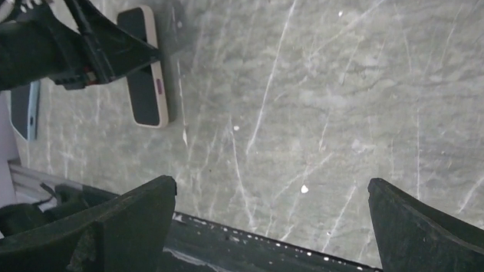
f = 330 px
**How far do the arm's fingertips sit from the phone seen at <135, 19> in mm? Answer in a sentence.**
Right now, the phone seen at <135, 19> is 359 millimetres from the gripper tips.

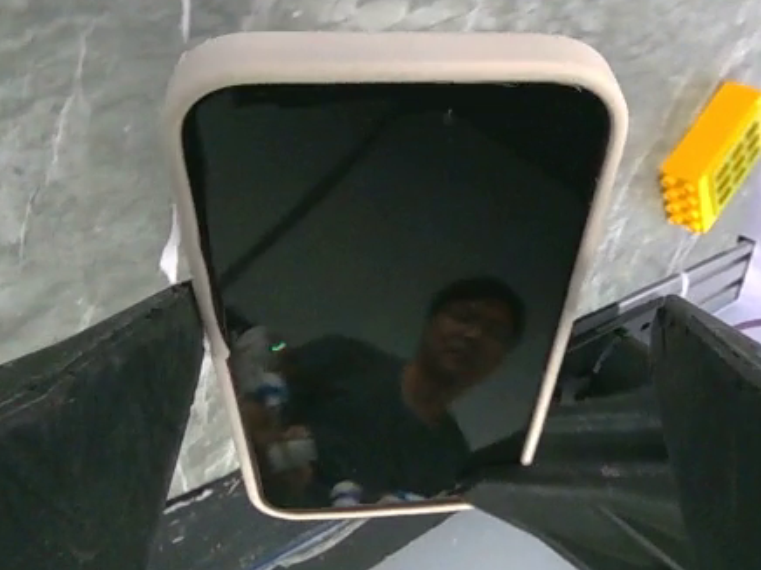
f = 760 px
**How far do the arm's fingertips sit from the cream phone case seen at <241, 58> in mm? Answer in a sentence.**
Right now, the cream phone case is 63 millimetres from the gripper tips.

